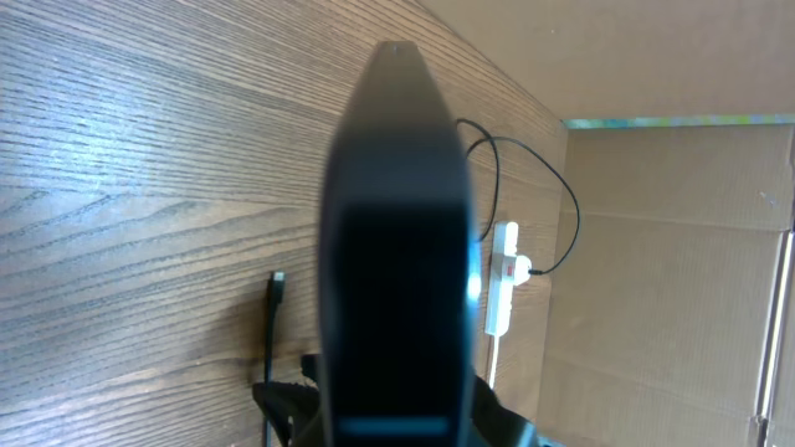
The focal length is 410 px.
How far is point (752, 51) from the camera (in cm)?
54.0
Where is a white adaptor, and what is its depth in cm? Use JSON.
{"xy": [512, 266], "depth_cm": 68.8}
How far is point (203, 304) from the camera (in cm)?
30.6
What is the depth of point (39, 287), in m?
0.23
